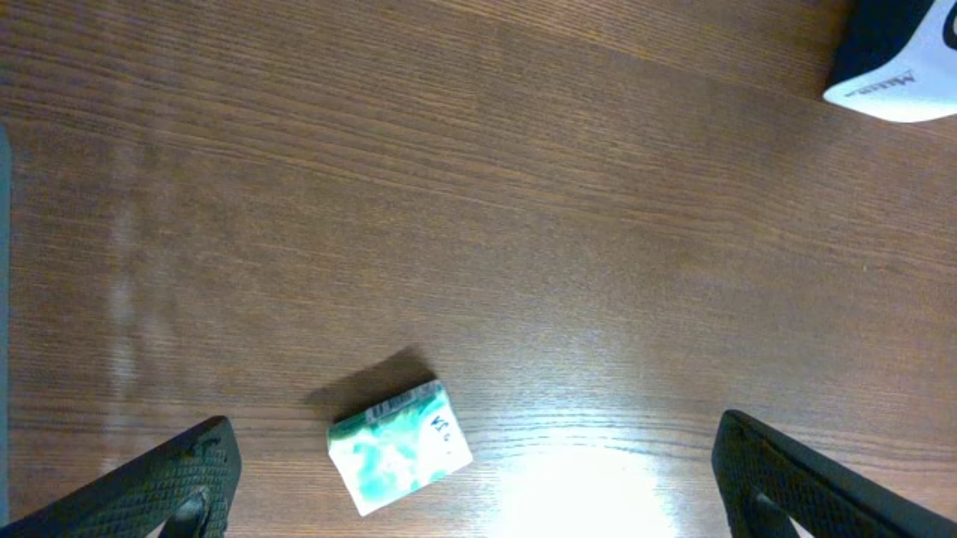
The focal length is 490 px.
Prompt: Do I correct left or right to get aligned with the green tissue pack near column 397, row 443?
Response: left

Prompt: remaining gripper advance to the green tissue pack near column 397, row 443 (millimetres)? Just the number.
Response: 138

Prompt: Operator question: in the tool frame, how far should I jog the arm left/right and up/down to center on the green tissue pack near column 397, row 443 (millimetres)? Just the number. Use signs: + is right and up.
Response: (-47, -143)

